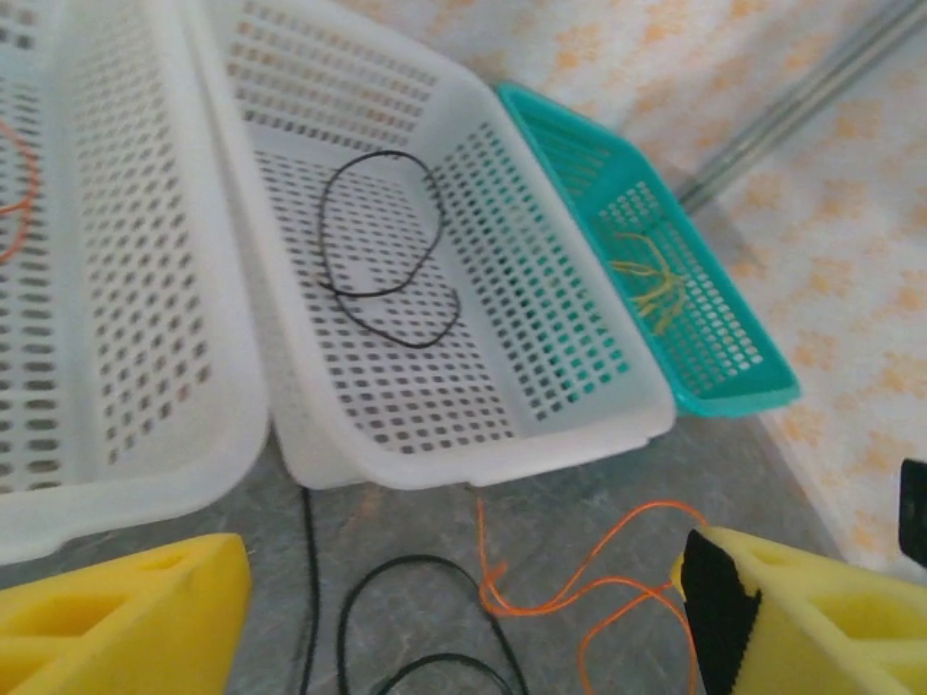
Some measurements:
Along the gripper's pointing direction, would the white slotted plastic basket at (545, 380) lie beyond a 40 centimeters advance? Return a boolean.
False
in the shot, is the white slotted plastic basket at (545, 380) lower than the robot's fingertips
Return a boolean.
False
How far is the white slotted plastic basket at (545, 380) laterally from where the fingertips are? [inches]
2.4 right
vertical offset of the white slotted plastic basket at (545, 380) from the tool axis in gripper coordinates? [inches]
5.3 down
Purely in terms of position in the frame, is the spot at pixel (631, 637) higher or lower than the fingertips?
Lower
